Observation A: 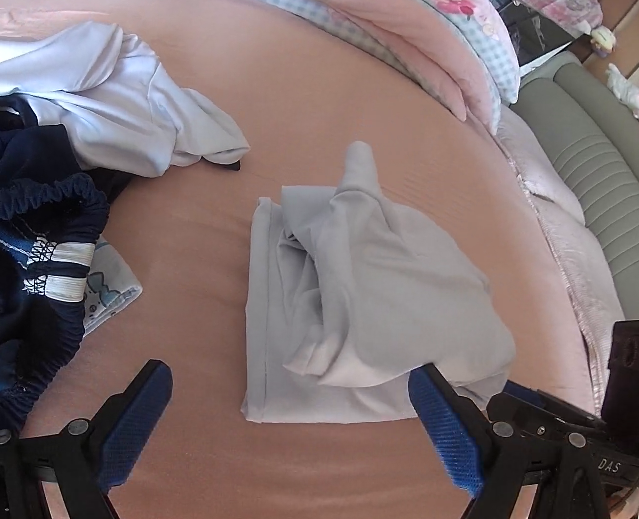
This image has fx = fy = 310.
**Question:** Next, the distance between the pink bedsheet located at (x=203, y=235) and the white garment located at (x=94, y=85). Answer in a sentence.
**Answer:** The real-world distance between the pink bedsheet located at (x=203, y=235) and the white garment located at (x=94, y=85) is approximately 5.4 inches.

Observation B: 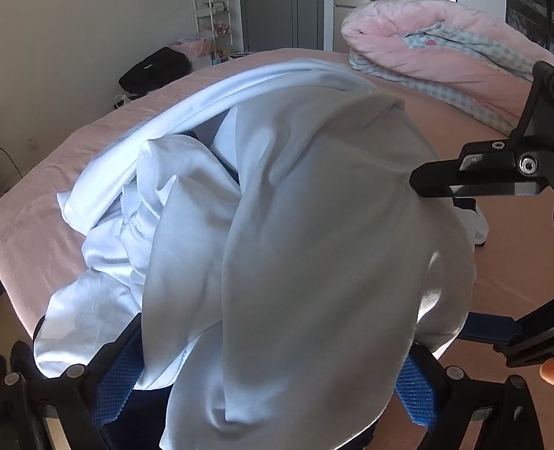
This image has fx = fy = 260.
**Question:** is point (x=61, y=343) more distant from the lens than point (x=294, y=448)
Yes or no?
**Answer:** Yes.

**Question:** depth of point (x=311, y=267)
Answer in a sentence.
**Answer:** The camera is separated from point (x=311, y=267) by 3.2 inches.

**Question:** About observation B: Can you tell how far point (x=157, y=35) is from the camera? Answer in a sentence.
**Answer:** The estimated depth of point (x=157, y=35) from the camera is 60.3 inches.

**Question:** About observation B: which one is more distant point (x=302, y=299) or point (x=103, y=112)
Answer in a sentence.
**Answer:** Between point (x=302, y=299) and point (x=103, y=112), the greater distance from the camera belongs to point (x=103, y=112).

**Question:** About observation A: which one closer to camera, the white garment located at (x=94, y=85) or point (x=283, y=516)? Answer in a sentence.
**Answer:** Looking at the white garment located at (x=94, y=85) and point (x=283, y=516), what sits nearer the lens is point (x=283, y=516).

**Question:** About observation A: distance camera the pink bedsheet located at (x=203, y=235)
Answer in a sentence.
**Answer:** Relative to the camera, the pink bedsheet located at (x=203, y=235) sits at a depth of 7.2 inches.

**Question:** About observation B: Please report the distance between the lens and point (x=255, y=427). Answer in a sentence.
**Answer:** From the lens, point (x=255, y=427) is about 2.5 inches away.

